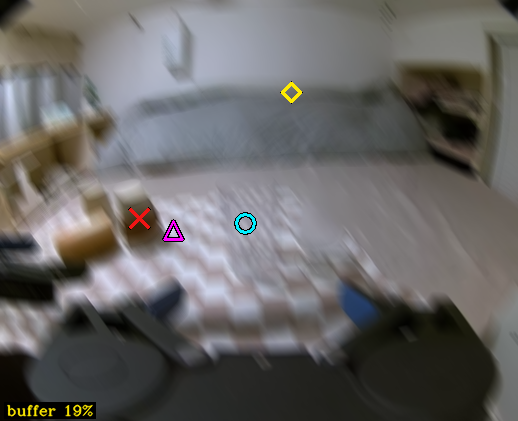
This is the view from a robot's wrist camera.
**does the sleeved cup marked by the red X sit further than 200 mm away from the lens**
Yes.

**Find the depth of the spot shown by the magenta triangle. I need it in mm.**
450

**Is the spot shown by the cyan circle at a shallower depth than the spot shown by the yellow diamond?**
Yes.

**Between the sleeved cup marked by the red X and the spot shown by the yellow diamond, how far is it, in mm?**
1230

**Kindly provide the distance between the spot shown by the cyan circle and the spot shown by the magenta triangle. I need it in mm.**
224

